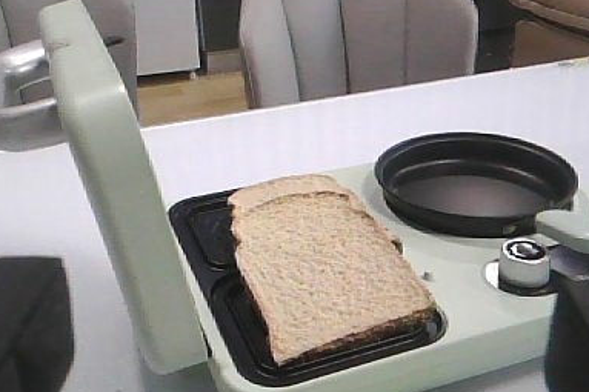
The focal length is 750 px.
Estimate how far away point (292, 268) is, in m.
0.490
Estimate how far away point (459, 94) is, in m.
1.033
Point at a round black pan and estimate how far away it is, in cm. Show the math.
Location: (471, 185)
Opposite edges: (380, 184), (577, 184)
Apparent span = 577 - 380 = 197 px
Physical span: about 15.8 cm
Distance = focal length * physical span / apparent span = 750 * 15.8 / 197 = 60.2 cm
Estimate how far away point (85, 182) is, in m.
0.346
